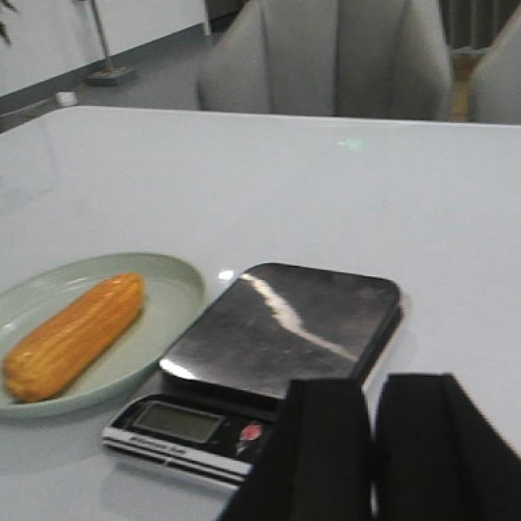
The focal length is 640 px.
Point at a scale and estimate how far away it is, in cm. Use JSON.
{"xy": [289, 322], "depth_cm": 45.9}
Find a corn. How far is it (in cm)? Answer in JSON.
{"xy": [49, 359], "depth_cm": 45.0}
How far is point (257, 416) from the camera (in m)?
0.400
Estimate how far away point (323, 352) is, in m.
0.427
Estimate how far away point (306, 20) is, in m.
1.235
